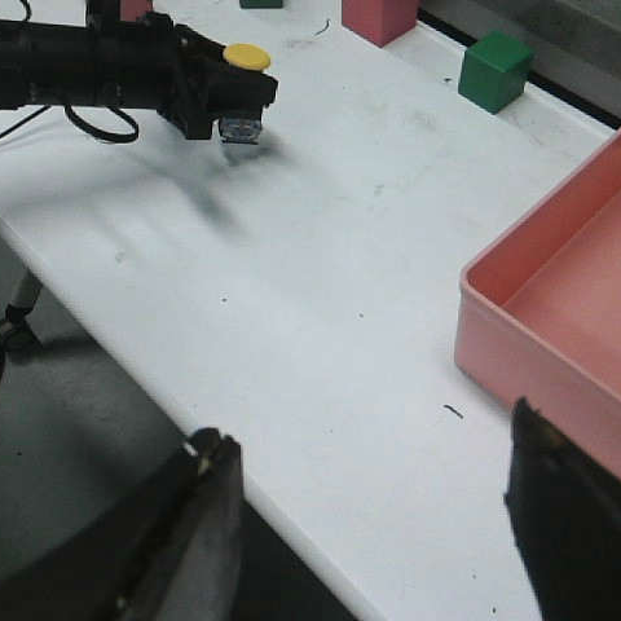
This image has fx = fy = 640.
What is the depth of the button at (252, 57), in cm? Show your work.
Physical size ~ 3.7 cm
Opposite edges: (224, 57), (269, 57)
Size in the image = 269 - 224 = 45 px
Distance from the camera = focal length * physical size / size in the image = 640 * 3.7 / 45 = 52.6 cm
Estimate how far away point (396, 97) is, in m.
0.641
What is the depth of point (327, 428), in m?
0.437
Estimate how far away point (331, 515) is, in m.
0.404
